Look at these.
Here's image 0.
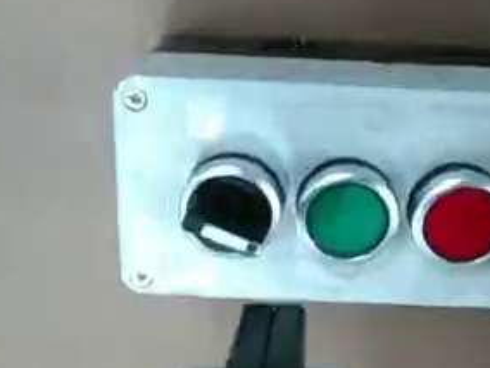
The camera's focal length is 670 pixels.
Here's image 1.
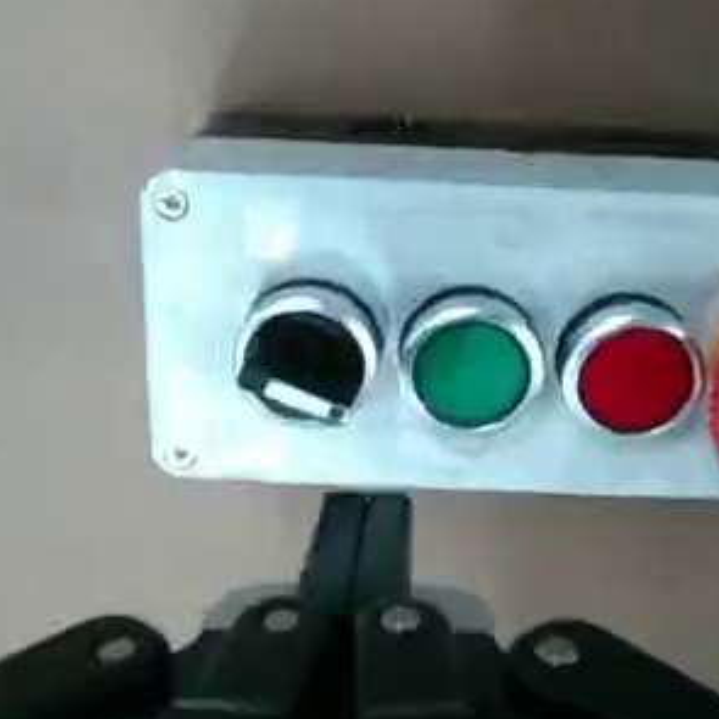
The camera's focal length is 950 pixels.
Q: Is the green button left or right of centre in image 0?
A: right
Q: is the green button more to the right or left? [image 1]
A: right
